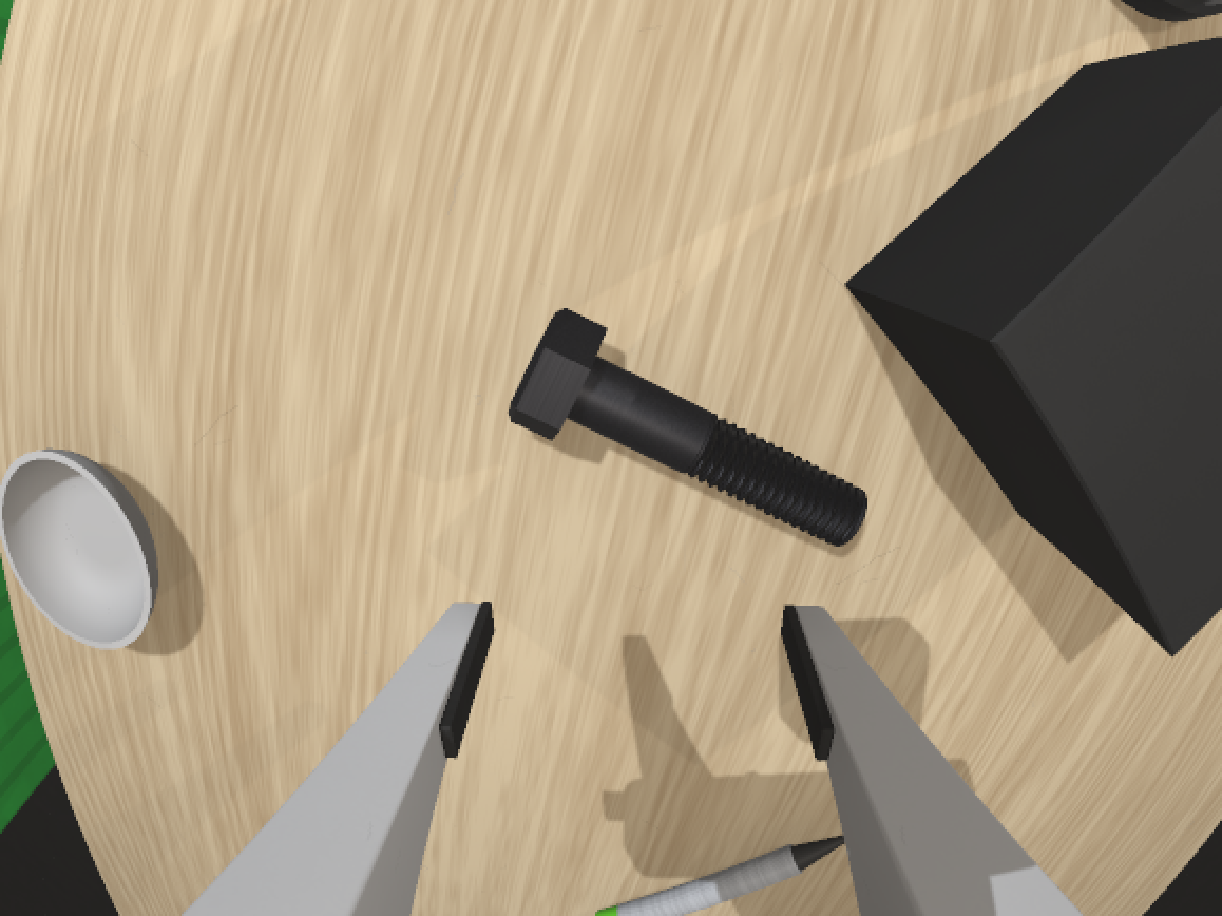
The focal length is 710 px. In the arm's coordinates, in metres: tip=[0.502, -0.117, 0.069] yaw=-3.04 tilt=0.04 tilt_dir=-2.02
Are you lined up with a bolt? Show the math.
Bolt: pixel (676, 433)
Where the gripper would land: (632, 442)
Offset right in the image: about 0.012 m
Offset up in the image: about 0.011 m
Image right, in the arm's axes = (cos(yaw), sin(yaw)) = (cos(-3.04), sin(-3.04)) = (-0.995, -0.101)
Image up, in the arm's axes = (-sin(yaw), cos(yaw)) = (0.101, -0.995)
Move = offset right * image right + offset up * image up = 0.012 * (-0.995, -0.101) + 0.011 * (0.101, -0.995) = (-0.011, -0.012) m
New position = tip + move = (0.502, -0.117) + (-0.011, -0.012) = (0.491, -0.129) m
Length of the move = sqrt((-0.011)^2 + (-0.012)^2) = 0.016 m
Lined up (within 0.02 m)? 0.016 < 0.02, so yes
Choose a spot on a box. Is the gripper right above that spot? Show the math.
Box: pixel (1157, 317)
Where the gripper would land: (632, 442)
Offset right in the image: about 0.102 m
Offset up in the image: about 0.058 m
Image right, in the arm's axes = (cos(yaw), sin(yaw)) = (cos(-3.04), sin(-3.04)) = (-0.995, -0.101)
Image up, in the arm's axes = (-sin(yaw), cos(yaw)) = (0.101, -0.995)
Move = offset right * image right + offset up * image up = 0.102 * (-0.995, -0.101) + 0.058 * (0.101, -0.995) = (-0.096, -0.068) m
New position = tip + move = (0.502, -0.117) + (-0.096, -0.068) = (0.406, -0.185) m
Length of the move = sqrt((-0.096)^2 + (-0.068)^2) = 0.118 m
Lined up (within 0.02 m)? 0.118 >= 0.02, so no
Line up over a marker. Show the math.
Marker: pixel (714, 887)
Where the gripper would land: (632, 442)
Offset right in the image: about 0.039 m
Offset up in the image: about -0.204 m
Image right, in the arm's axes = (cos(yaw), sin(yaw)) = (cos(-3.04), sin(-3.04)) = (-0.995, -0.101)
Image up, in the arm's axes = (-sin(yaw), cos(yaw)) = (0.101, -0.995)
Move = offset right * image right + offset up * image up = 0.039 * (-0.995, -0.101) + (-0.204) * (0.101, -0.995) = (-0.059, 0.199) m
New position = tip + move = (0.502, -0.117) + (-0.059, 0.199) = (0.443, 0.082) m
Length of the move = sqrt((-0.059)^2 + 0.199^2) = 0.208 m
Lined up already (within 0.02 m)? 0.208 >= 0.02, so no
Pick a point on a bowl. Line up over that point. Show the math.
Bowl: pixel (79, 547)
Where the gripper would land: (632, 442)
Offset right in the image: about -0.224 m
Offset up in the image: about -0.044 m
Image right, in the arm's axes = (cos(yaw), sin(yaw)) = (cos(-3.04), sin(-3.04)) = (-0.995, -0.101)
Image up, in the arm's axes = (-sin(yaw), cos(yaw)) = (0.101, -0.995)
Move = offset right * image right + offset up * image up = -0.224 * (-0.995, -0.101) + (-0.044) * (0.101, -0.995) = (0.218, 0.066) m
New position = tip + move = (0.502, -0.117) + (0.218, 0.066) = (0.720, -0.051) m
Length of the move = sqrt(0.218^2 + 0.066^2) = 0.228 m
Lined up already (within 0.02 m)? 0.228 >= 0.02, so no
